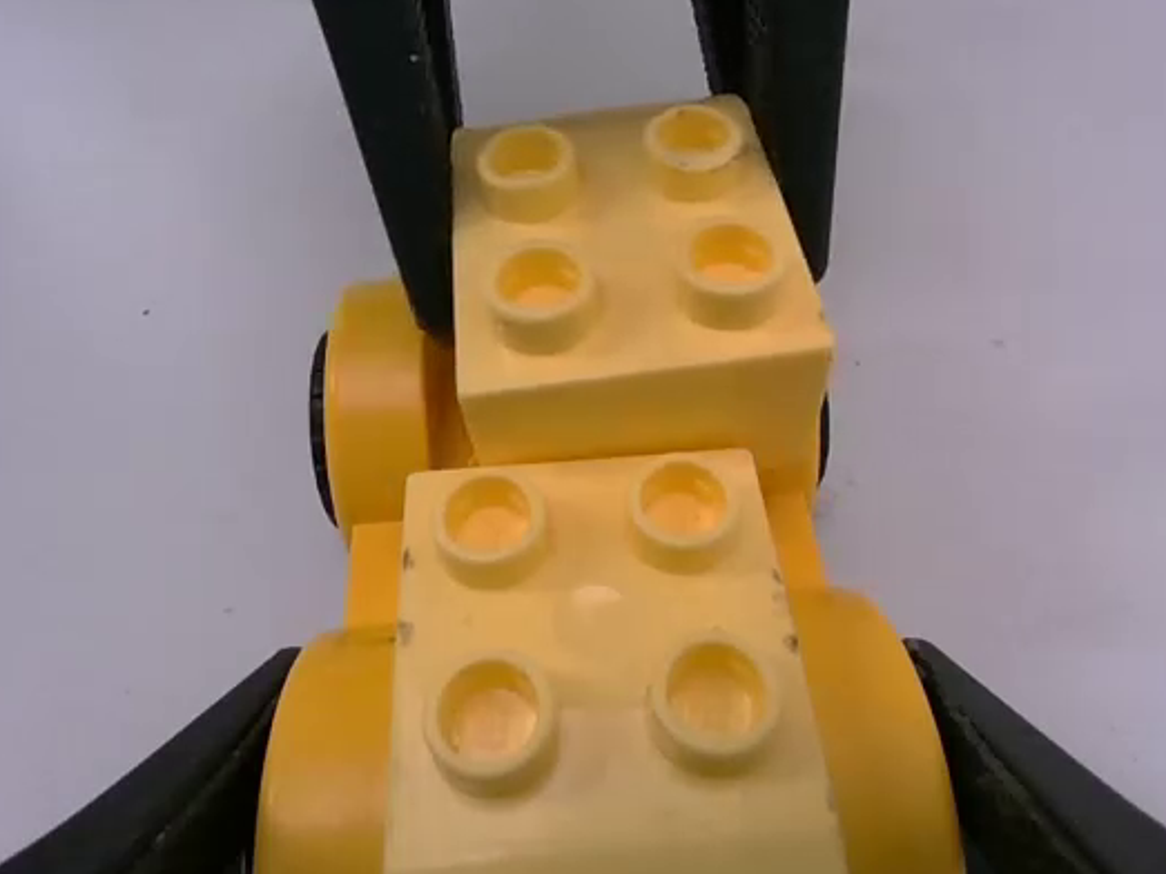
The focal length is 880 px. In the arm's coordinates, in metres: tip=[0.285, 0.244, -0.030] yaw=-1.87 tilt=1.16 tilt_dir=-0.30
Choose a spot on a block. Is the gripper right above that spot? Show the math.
Block: at (605, 739)
Spot straight below the gripper: (602, 696)
Gap right in the picture ~ 0.000 m
Gap up in the picture ~ -0.014 m
Picture right, in the arm's axes = (cos(yaw), sin(yaw)) = (cos(-1.87), sin(-1.87)) = (-0.295, -0.956)
Picture up, in the arm's axes = (-sin(yaw), cos(yaw)) = (0.956, -0.295)
Move = gap right * picture right + gap up * picture up = 0.000 * (-0.295, -0.956) + (-0.014) * (0.956, -0.295) = (-0.013, 0.004) m
Goal = tip + move = (0.285, 0.244) + (-0.013, 0.004) = (0.272, 0.248) m
Length of the move = sqrt((-0.013)**2 + 0.004**2) = 0.014 m
Lined up (within 0.02 m)? 0.014 < 0.02, so yes
